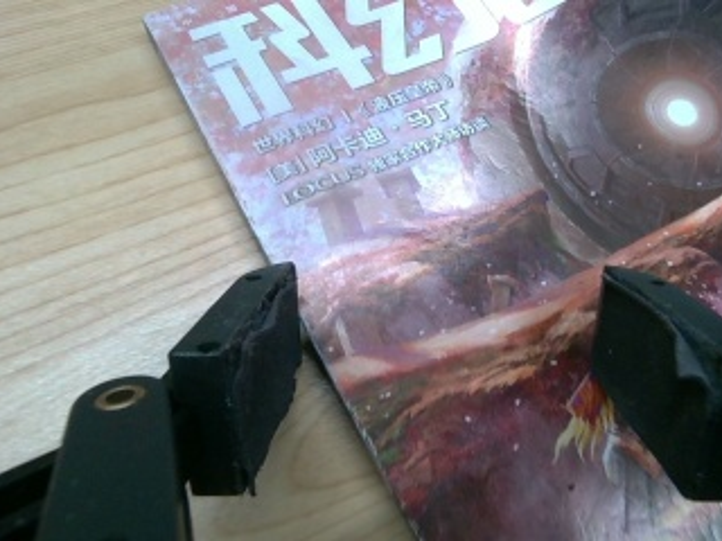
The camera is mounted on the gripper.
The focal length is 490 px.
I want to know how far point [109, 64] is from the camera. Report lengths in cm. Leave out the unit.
14.0

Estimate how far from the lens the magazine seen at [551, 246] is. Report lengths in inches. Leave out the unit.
3.9

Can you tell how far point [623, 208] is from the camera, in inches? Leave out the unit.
4.0

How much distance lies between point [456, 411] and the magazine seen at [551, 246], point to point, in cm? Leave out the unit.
4.0

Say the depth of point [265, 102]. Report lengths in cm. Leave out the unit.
11.7

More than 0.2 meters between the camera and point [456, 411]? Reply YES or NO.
NO

